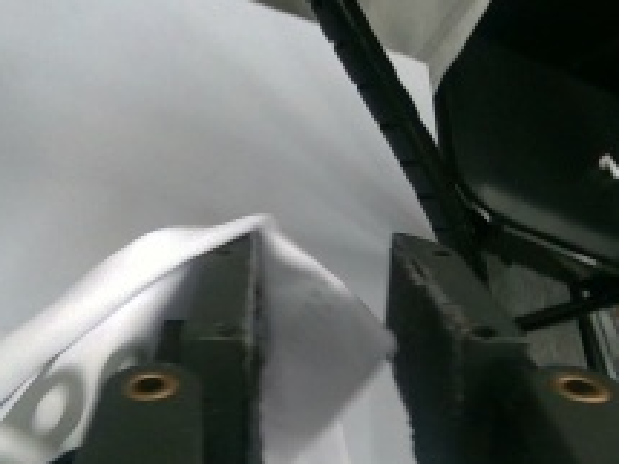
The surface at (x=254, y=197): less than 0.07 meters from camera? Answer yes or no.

No

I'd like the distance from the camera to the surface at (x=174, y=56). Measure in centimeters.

20.9

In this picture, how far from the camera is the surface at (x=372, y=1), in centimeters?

60.0

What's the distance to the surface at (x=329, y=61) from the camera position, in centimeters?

24.3

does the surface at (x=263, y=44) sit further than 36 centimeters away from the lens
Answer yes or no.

No

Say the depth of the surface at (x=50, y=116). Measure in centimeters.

17.2

